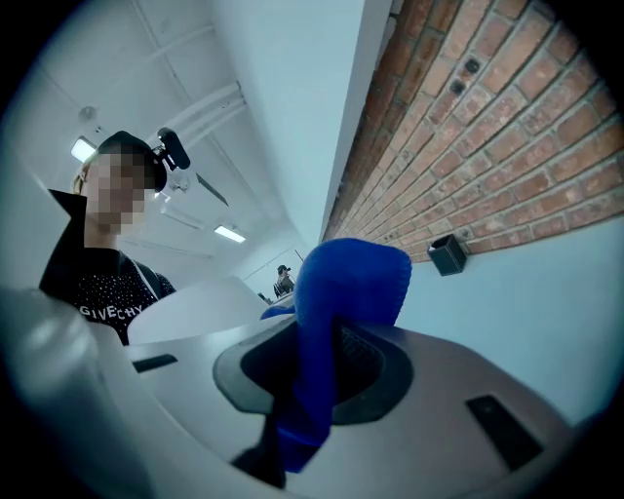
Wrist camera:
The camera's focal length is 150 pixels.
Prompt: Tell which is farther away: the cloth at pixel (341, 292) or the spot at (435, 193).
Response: the spot at (435, 193)

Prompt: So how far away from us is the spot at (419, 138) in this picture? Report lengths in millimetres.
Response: about 351 mm

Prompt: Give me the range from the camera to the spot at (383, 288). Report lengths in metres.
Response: about 0.099 m

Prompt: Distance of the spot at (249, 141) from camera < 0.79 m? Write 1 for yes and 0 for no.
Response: 0

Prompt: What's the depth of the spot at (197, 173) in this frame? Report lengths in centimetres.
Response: about 165.8 cm

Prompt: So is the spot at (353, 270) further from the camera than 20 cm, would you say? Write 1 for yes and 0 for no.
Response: 0

